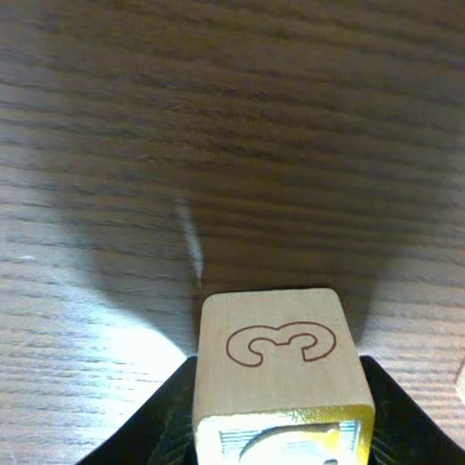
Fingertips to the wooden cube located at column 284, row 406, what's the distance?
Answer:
3.0 centimeters.
